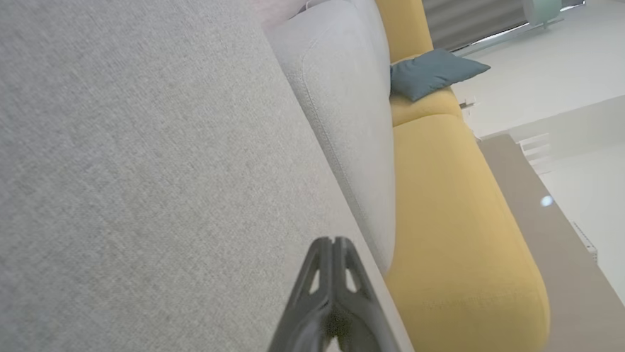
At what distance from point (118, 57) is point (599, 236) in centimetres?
180.1

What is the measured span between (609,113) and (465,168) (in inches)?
47.13

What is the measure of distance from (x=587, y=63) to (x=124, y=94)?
277.5 cm

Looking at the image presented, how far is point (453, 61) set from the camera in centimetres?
191.3

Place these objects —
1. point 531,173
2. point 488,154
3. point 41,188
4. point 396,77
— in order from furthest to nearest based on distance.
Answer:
point 396,77
point 488,154
point 531,173
point 41,188

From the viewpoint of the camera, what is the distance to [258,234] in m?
0.249

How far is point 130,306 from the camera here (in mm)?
151

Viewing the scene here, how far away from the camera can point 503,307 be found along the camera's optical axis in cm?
72.8

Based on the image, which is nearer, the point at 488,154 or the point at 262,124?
the point at 262,124

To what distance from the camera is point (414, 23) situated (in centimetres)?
261.8

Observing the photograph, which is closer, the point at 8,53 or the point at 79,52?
the point at 8,53

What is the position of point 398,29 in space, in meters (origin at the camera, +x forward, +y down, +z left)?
(2.652, -1.077, -0.636)

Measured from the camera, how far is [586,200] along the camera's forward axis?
5.126 ft

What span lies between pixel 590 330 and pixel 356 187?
770mm

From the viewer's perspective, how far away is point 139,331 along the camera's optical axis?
5.94 inches

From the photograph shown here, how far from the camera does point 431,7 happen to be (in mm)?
3407

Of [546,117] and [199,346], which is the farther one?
[546,117]

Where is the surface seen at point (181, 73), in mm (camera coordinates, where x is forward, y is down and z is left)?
(233, -65, 83)

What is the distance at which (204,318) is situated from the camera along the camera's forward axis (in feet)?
0.603

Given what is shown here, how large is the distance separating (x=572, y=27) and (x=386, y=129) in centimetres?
270.5

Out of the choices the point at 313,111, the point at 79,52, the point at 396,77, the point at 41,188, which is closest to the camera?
the point at 41,188

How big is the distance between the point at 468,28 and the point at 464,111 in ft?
5.291

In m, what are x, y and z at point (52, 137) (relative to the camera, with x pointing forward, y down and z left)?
(0.146, -0.016, 0.106)
